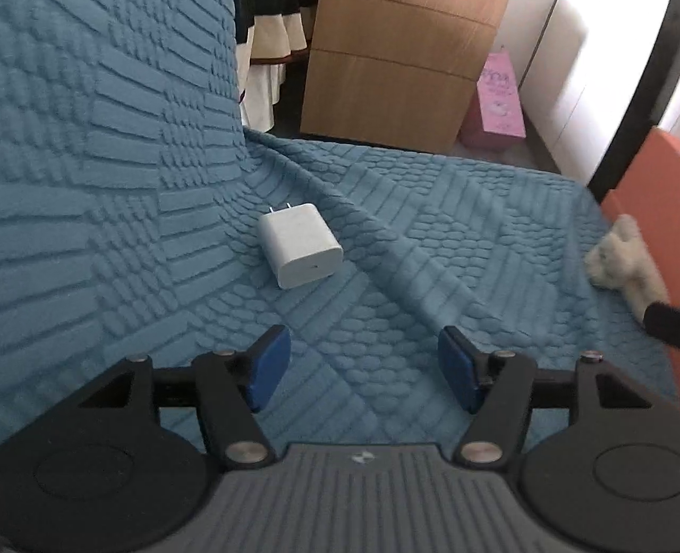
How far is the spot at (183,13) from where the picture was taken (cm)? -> The camera is 17.8 cm from the spot at (183,13).
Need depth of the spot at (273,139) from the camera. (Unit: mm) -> It's 331 mm away.
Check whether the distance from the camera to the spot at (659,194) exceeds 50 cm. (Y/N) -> N
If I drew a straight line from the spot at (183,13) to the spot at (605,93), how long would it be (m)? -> My estimate is 1.055 m.
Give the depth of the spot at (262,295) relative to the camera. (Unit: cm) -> The spot at (262,295) sits about 24.5 cm away.
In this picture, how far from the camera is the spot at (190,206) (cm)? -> I'd say 22.6 cm.
